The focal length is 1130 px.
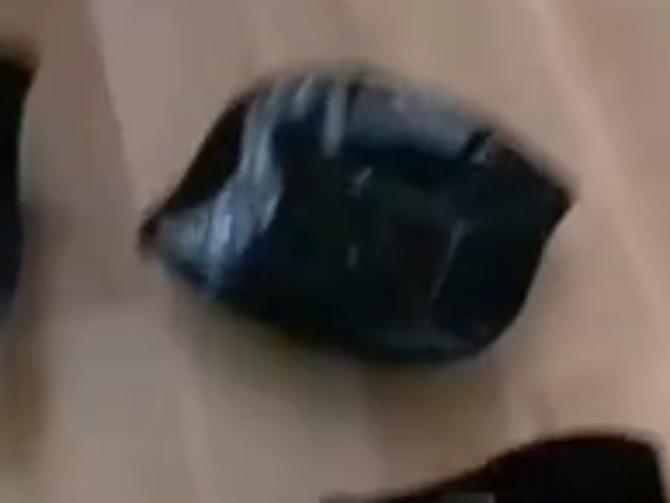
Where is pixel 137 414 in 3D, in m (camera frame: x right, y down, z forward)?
(-0.046, 0.039, 0.275)

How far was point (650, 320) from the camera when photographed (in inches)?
12.25

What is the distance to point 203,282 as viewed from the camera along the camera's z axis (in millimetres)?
269

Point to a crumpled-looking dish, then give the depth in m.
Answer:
(366, 213), 0.285 m

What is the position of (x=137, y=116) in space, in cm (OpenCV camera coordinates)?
(-5.2, -3.6, 32.0)

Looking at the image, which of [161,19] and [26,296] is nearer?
[26,296]

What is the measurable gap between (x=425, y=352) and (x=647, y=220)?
98mm

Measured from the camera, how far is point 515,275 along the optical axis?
0.936 ft

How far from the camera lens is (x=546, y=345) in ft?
0.991

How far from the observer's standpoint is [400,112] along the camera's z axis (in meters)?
0.295

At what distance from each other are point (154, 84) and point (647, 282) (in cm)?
15.0

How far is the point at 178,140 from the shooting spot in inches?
12.53

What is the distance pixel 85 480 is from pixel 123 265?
5.8cm

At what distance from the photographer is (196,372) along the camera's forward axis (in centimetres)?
28.3

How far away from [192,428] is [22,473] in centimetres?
3.9

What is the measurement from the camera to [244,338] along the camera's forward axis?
29.0 centimetres

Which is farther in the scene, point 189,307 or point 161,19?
point 161,19

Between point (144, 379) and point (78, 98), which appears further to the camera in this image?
point (78, 98)
